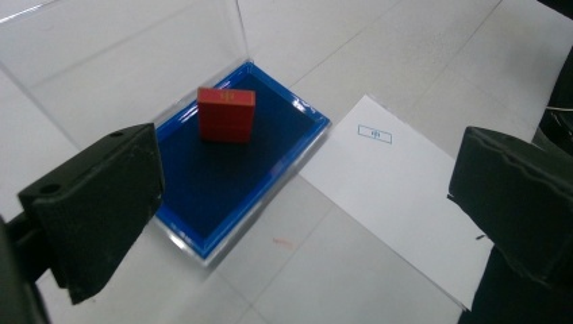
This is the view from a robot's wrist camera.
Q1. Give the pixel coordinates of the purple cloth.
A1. I can't see the purple cloth here.

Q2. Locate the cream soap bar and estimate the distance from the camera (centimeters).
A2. I don't see the cream soap bar anywhere in the frame.

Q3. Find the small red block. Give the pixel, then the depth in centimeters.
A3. x=225, y=114, 17.2 cm

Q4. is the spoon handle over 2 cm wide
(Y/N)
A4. No spoon handle in view, so I can't say.

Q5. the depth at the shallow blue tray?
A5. 17.9 cm

